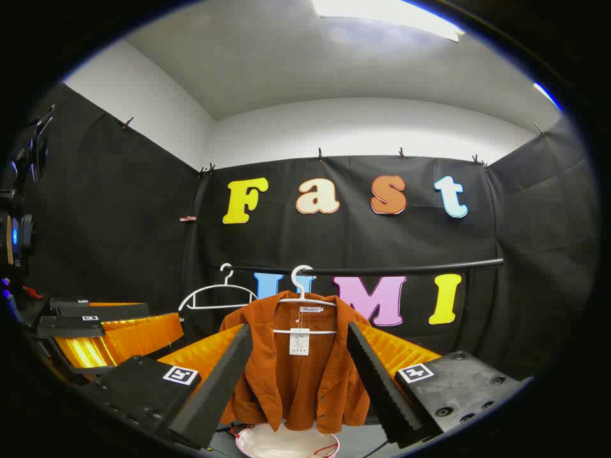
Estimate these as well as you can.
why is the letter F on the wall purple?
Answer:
The F isn't purple, it's yellow.
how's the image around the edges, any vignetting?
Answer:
Yes, the corners are dark and the view is curved like a fisheye lens.
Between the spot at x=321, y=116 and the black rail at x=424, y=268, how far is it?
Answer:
Around 78.6 inches, point to point.
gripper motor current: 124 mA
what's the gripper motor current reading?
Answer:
124 mA
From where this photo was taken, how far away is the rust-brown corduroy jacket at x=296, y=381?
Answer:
It's about 15.3 inches away.
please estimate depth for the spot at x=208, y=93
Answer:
63.5 inches or so.
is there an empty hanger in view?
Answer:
Yes, an empty white hanger is hanging on the left.
